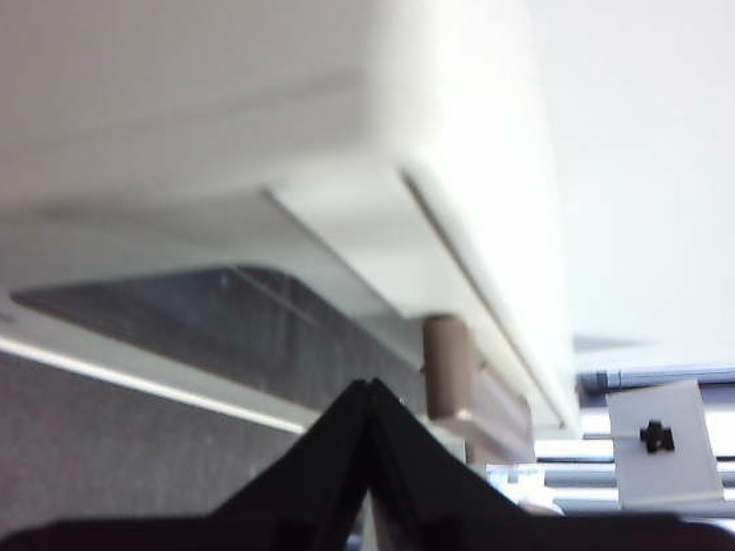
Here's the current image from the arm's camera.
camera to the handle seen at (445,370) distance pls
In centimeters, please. Around 15.4 centimeters
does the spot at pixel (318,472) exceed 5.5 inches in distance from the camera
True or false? False
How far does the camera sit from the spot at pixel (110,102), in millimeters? Around 109 millimeters
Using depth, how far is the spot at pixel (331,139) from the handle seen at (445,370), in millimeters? Around 78 millimeters
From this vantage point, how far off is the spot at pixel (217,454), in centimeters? Around 37.8 centimeters
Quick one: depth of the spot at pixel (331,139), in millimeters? Around 96 millimeters
